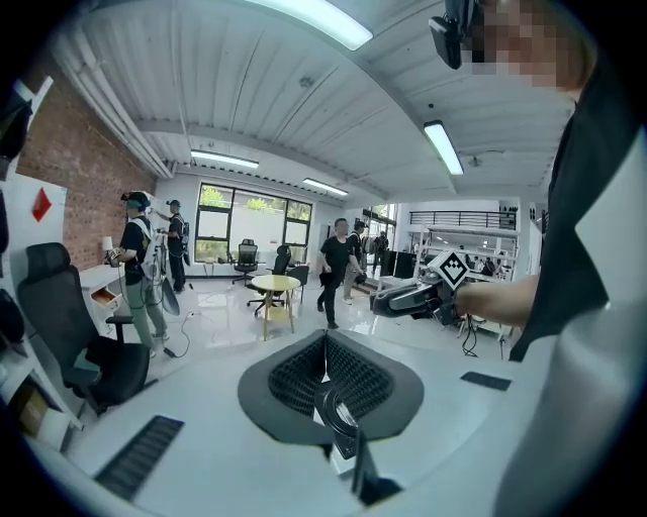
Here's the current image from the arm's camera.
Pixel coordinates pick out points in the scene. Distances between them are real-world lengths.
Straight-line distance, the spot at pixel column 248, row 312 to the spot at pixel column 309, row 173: 3.48 metres.
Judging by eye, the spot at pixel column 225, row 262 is 4.00 metres from the camera.
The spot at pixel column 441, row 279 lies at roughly 0.28 metres from the camera.
